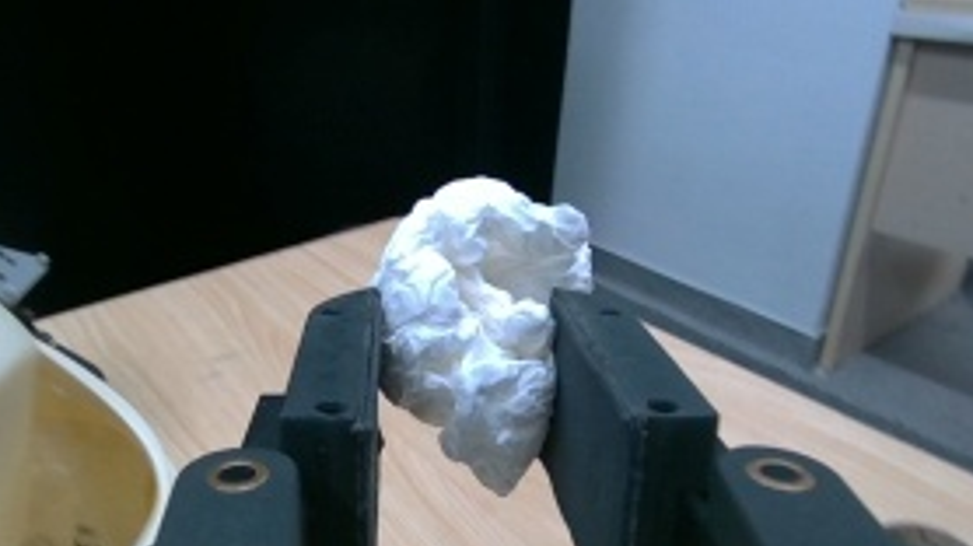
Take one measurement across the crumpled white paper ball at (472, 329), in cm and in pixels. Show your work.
Physical size ≈ 2.3 cm
Edge pixels: (382, 302), (549, 353)
Size in the image = sqrt((549 - 382)^2 + (353 - 302)^2) = 175 px
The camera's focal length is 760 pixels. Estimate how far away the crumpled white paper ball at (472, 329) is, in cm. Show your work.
Depth = focal length * physical size / size in the image = 760 * 2.3 / 175 = 10.0 cm
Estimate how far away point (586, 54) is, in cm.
173.7
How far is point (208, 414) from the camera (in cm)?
50.4
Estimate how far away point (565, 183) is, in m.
1.909
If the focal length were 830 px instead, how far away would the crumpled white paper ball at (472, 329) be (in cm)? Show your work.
Depth = focal length * physical size / size in the image = 830 * 2.3 / 175 = 10.9 cm
